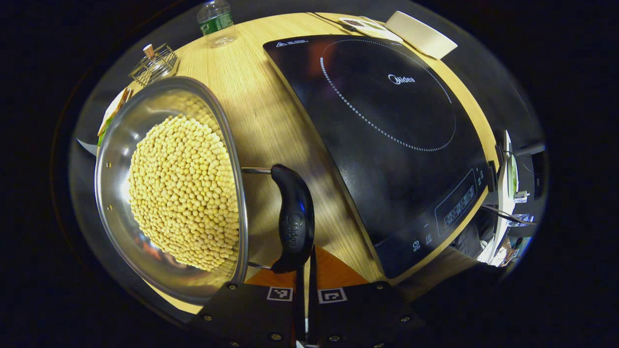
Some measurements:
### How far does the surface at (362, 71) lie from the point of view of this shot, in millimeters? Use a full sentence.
The surface at (362, 71) lies at roughly 113 mm from the camera.

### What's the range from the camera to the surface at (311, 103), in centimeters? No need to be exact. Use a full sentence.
In camera coordinates, the surface at (311, 103) has a depth of 11 cm.

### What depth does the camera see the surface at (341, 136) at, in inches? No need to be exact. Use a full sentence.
The estimated depth of the surface at (341, 136) from the camera is 4 in.

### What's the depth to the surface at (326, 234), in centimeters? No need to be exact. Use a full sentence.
The distance from the camera to the surface at (326, 234) is 14 cm.

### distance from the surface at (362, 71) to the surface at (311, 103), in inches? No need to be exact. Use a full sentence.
The estimated distance from the surface at (311, 103) to the surface at (362, 71) is 3 in.

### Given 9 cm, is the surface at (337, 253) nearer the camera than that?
No

